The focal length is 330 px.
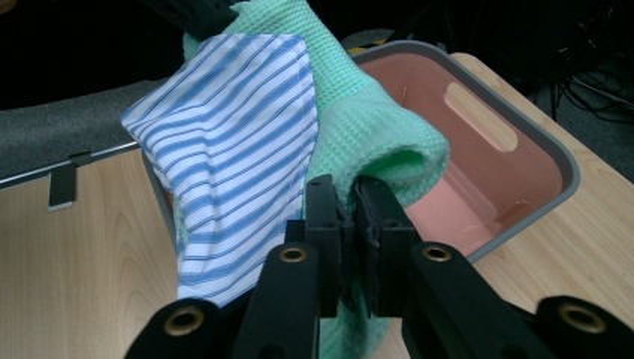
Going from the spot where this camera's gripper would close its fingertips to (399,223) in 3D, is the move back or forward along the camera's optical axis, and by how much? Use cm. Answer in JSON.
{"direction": "back", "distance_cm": 3.6}

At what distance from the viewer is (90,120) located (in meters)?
1.156

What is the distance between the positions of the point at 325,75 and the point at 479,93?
0.189 metres

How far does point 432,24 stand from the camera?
1.329m

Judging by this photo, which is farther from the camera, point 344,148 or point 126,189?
point 126,189

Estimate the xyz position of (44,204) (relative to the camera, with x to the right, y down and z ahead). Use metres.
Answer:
(-0.245, 0.023, 0.290)

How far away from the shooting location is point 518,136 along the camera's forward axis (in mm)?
262

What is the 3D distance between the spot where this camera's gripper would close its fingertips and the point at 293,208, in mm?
20

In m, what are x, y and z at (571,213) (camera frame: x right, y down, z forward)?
(0.247, 0.033, 0.312)

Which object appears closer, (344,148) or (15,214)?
(344,148)

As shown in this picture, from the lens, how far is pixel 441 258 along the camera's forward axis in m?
0.069

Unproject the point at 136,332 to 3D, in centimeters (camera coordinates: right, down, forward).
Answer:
(-13.1, 11.2, 23.5)

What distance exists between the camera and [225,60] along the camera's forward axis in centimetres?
15.7

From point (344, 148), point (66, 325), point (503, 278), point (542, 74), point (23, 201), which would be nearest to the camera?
point (344, 148)

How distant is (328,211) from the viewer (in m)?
0.084

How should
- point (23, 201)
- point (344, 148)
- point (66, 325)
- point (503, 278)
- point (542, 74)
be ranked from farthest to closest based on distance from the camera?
point (542, 74), point (23, 201), point (503, 278), point (66, 325), point (344, 148)

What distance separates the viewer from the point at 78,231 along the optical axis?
277 millimetres

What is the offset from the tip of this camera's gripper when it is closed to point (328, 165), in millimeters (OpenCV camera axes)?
(-5, -11, 3)

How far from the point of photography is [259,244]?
12.0cm

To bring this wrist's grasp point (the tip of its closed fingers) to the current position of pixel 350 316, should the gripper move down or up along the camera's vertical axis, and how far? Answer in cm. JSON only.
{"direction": "down", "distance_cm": 3.2}

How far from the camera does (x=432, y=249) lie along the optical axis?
0.233 feet

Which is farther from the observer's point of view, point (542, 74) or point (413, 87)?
point (542, 74)

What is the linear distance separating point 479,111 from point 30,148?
53.19 inches

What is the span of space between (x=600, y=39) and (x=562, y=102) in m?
0.274

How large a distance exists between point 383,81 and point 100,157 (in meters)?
0.296

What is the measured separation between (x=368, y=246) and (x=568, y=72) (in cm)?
186.1

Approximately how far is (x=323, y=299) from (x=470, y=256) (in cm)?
14.0
